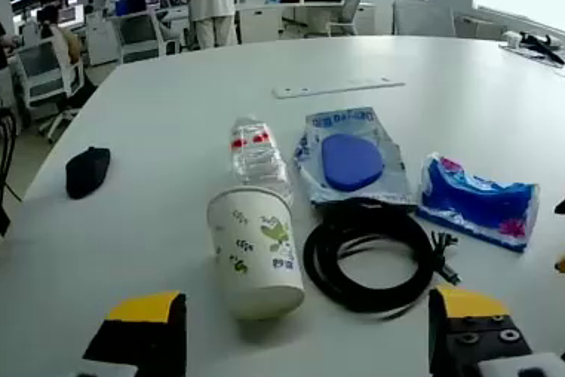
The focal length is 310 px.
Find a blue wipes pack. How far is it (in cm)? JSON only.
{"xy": [463, 202], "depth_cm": 30.2}
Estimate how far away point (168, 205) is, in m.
0.318
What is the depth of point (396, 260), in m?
0.255
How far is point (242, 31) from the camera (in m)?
3.076
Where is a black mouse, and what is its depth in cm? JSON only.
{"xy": [86, 169], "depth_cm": 32.8}
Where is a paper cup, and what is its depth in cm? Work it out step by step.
Location: (248, 218)
Edge pixels: (216, 260), (294, 245)
Span in pixels = sqrt((294 - 216)^2 + (260 - 245)^2) = 79 px
Real span ≈ 5.4 cm
Distance from the camera = focal length * real span / span in pixels = 310 * 5.4 / 79 = 21.2 cm
